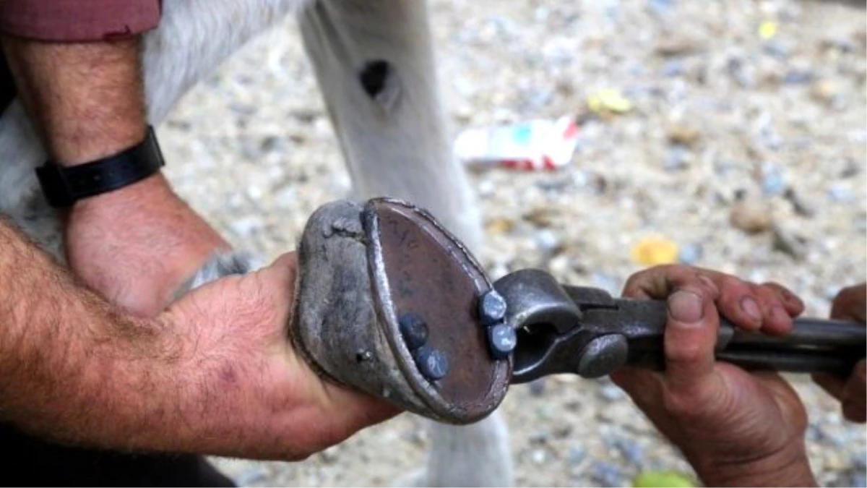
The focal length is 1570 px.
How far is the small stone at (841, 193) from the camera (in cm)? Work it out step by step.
Edges: (827, 191), (854, 194)
Physical size ≈ 5.2 cm
Size in pixels = sqrt((854 - 827)^2 + (194 - 191)^2) = 27 px
Distance from the camera = focal length * physical size / size in pixels = 1570 * 5.2 / 27 = 302.4 cm
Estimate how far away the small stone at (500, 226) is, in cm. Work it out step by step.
Edges: (486, 226), (515, 224)
Physical size ≈ 5.6 cm
Size in pixels = sqrt((515 - 486)^2 + (226 - 224)^2) = 29 px
Distance from the camera = focal length * physical size / size in pixels = 1570 * 5.6 / 29 = 303.2 cm
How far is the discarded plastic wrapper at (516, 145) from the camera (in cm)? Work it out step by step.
Edges: (457, 154), (577, 139)
Physical size ≈ 24.9 cm
Size in pixels = sqrt((577 - 457)^2 + (154 - 139)^2) = 121 px
Distance from the camera = focal length * physical size / size in pixels = 1570 * 24.9 / 121 = 323.1 cm
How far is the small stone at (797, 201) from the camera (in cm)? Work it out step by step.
Edges: (784, 188), (811, 217)
Physical size ≈ 7.5 cm
Size in pixels = sqrt((811 - 784)^2 + (217 - 188)^2) = 40 px
Distance from the camera = focal length * physical size / size in pixels = 1570 * 7.5 / 40 = 294.4 cm
